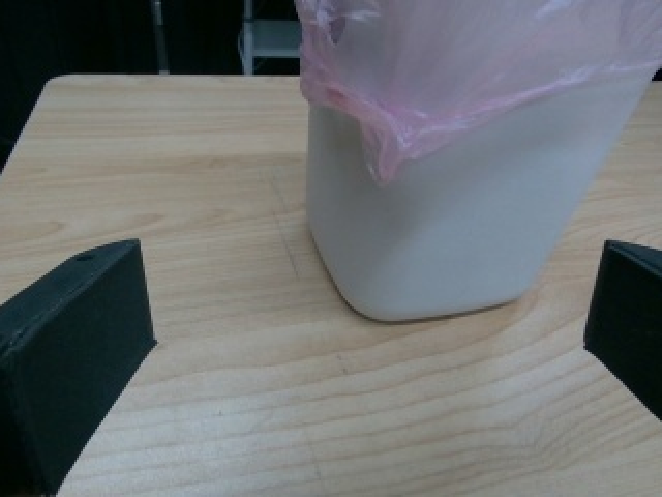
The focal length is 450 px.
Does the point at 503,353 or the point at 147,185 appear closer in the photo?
the point at 503,353

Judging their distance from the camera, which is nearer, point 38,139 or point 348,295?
point 348,295

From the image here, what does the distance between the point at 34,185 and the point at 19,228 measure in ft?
0.146

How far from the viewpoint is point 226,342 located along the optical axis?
0.614 ft

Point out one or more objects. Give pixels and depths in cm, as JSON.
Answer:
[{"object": "bin", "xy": [449, 218], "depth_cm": 16.6}]

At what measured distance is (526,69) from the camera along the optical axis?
0.421 ft

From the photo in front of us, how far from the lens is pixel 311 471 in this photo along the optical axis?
149mm

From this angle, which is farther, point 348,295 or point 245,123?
point 245,123

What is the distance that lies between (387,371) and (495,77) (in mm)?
117

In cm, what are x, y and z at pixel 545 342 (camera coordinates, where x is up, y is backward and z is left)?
(-4.4, -20.7, -9.9)

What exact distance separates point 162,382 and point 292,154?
204 mm

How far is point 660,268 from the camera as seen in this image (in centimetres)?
7.5

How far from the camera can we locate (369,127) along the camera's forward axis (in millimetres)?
133

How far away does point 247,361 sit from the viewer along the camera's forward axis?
7.12 inches

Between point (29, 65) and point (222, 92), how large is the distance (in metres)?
1.140

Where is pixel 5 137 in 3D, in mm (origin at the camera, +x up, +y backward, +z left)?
(316, -1269, 928)

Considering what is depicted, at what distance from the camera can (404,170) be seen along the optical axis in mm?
151

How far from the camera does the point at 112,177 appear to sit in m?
0.279
